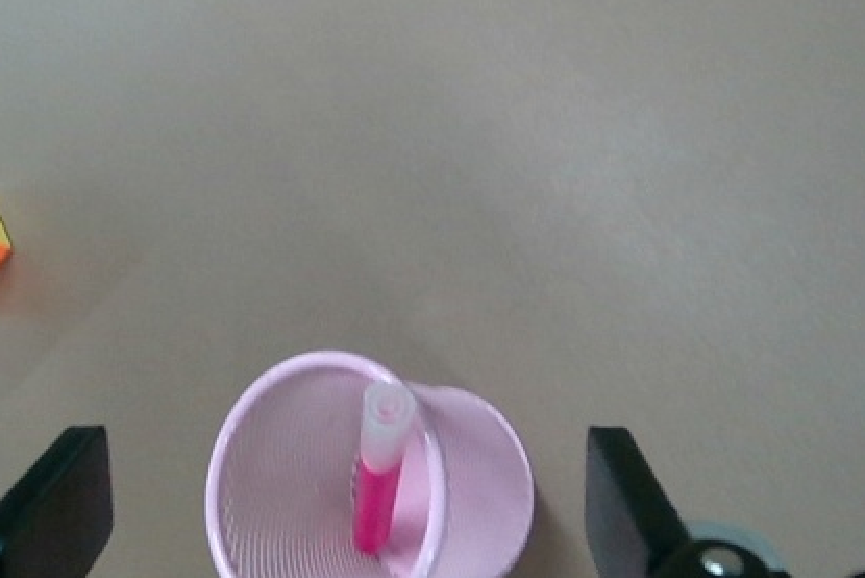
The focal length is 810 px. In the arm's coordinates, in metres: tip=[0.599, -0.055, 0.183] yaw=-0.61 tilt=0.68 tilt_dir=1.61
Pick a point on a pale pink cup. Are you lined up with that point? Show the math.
Pale pink cup: at (467, 520)
Going straight down, the gripper lands at: (582, 505)
Error right in the picture: about -0.040 m
Error up in the picture: about -0.005 m
Picture right, in the arm's axes = (cos(yaw), sin(yaw)) = (cos(-0.61), sin(-0.61)) = (0.820, -0.573)
Picture up, in the arm's axes = (-sin(yaw), cos(yaw)) = (0.573, 0.820)
Move = error right * picture right + error up * picture up = -0.040 * (0.820, -0.573) + (-0.005) * (0.573, 0.820) = (-0.036, 0.019) m
Goal = tip + move = (0.599, -0.055) + (-0.036, 0.019) = (0.563, -0.036) m
Length of the move = sqrt((-0.036)^2 + 0.019^2) = 0.041 m
Lined up (within 0.02 m)? 0.041 >= 0.02, so no
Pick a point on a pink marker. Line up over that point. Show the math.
Pink marker: at (380, 472)
Going straight down, the gripper lands at: (582, 505)
Error right in the picture: about -0.043 m
Error up in the picture: about 0.009 m
Picture right, in the arm's axes = (cos(yaw), sin(yaw)) = (cos(-0.61), sin(-0.61)) = (0.820, -0.573)
Picture up, in the arm's axes = (-sin(yaw), cos(yaw)) = (0.573, 0.820)
Move = error right * picture right + error up * picture up = -0.043 * (0.820, -0.573) + 0.009 * (0.573, 0.820) = (-0.030, 0.032) m
Goal = tip + move = (0.599, -0.055) + (-0.030, 0.032) = (0.569, -0.023) m
Length of the move = sqrt((-0.030)^2 + 0.032^2) = 0.044 m
Lined up before moving (within 0.02 m)? 0.044 >= 0.02, so no
